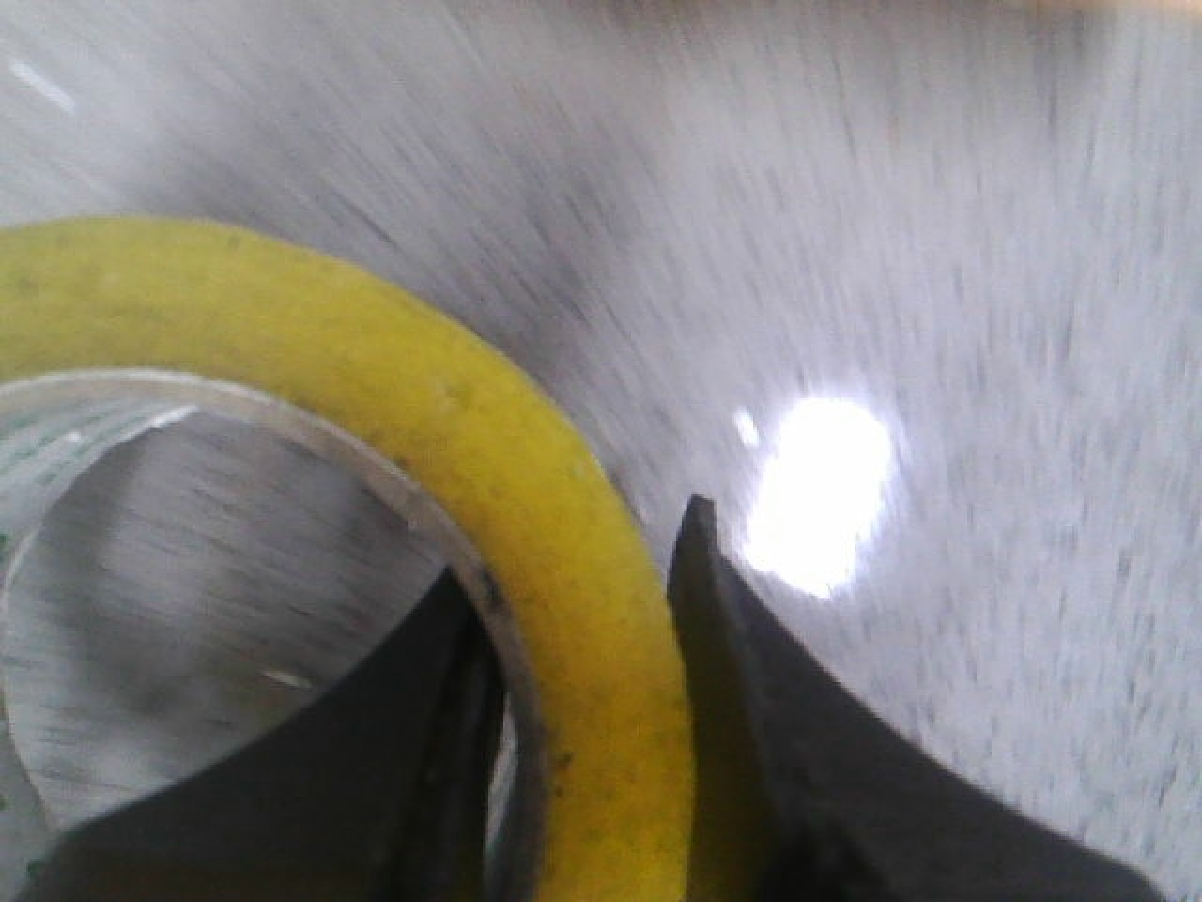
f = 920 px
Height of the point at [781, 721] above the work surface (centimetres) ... 10.2
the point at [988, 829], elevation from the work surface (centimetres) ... 11.5
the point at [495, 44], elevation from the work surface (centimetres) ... 0.0
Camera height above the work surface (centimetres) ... 18.5
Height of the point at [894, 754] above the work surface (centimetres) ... 10.4
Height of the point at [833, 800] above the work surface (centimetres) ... 11.4
